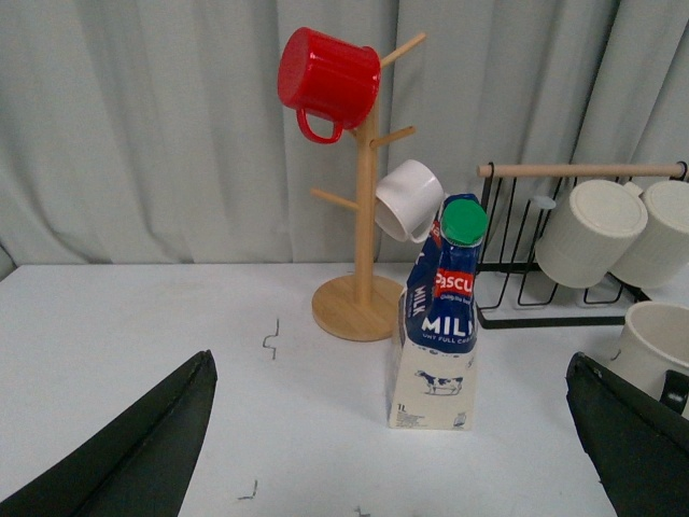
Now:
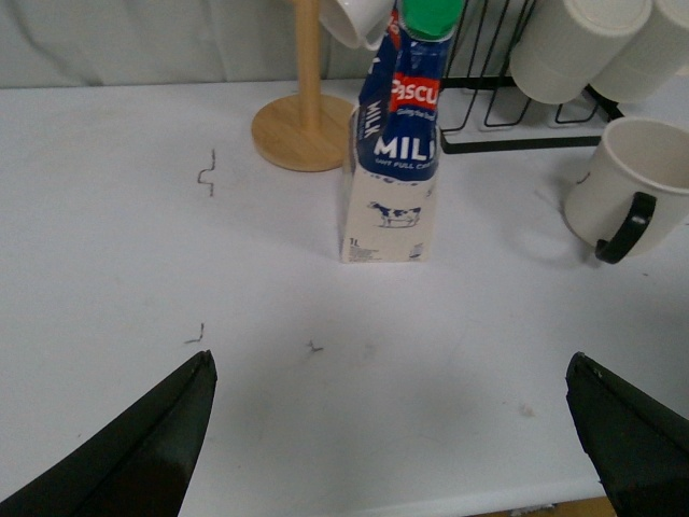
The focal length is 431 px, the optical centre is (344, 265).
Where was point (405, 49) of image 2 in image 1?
[445, 251]
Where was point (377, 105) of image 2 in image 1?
[422, 288]
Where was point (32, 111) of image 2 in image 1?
[136, 282]
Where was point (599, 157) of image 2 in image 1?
[626, 337]
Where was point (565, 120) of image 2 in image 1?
[593, 301]
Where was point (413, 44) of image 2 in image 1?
[452, 248]
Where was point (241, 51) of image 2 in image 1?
[308, 240]
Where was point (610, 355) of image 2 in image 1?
out of view
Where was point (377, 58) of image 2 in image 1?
[422, 253]
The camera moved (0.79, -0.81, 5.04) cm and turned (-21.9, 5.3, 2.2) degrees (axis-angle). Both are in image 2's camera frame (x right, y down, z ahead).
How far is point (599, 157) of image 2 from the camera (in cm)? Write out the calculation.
Match in image 1: (626, 337)
Lens distortion: small
Corrected for the turn = (626, 337) rotated by (21.9, -5.3, -2.2) degrees = (575, 161)
Parallax in x = 575 - 599 = -24 px
Pixels from centre = 575 - 344 = 231 px
Depth = (focal length * move right - pixels from centre * move ahead) / parallax = (431 * 0.79 - 231 * 5.04) / (-24) = (340.49 - 1164.24) / (-24) = -823.75 / (-24) = 34.3 cm
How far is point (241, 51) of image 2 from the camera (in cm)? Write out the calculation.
Match in image 1: (308, 240)
Lens distortion: small
Corrected for the turn = (308, 240) rotated by (21.9, -5.3, -2.2) degrees = (257, 63)
Parallax in x = 257 - 241 = 16 px
Pixels from centre = 257 - 344 = -87 px
Depth = (focal length * move right - pixels from centre * move ahead) / parallax = (431 * 0.79 - (-87) * 5.04) / 16 = (340.49 - (-438.48)) / 16 = 778.97 / 16 = 48.7 cm
